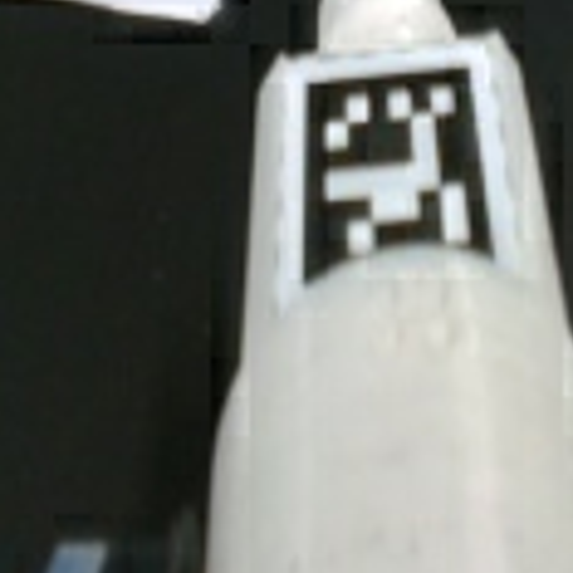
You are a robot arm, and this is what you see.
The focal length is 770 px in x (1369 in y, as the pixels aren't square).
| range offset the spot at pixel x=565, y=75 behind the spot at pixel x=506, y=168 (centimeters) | 5.9 |
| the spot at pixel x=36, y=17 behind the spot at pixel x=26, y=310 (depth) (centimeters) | 2.3 |
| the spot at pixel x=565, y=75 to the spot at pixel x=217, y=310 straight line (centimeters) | 6.5 |
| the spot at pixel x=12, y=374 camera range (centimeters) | 12.3 |
